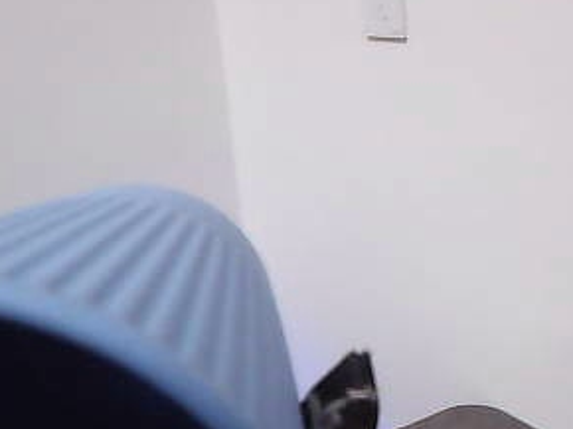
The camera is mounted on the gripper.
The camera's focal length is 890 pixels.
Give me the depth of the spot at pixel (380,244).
119.8 cm
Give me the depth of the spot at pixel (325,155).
124.6 cm
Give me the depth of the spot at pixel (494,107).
96.6 cm
